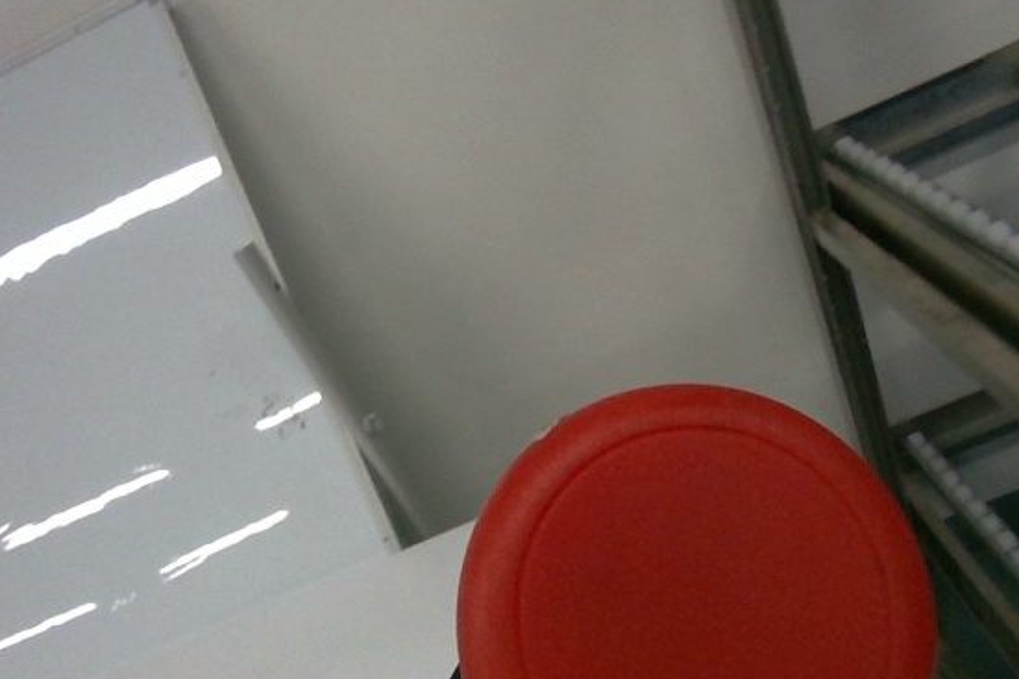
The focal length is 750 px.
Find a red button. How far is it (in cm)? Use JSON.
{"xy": [698, 615], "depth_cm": 6.4}
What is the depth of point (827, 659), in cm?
6.0
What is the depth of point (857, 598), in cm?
6.4
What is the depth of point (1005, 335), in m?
0.66
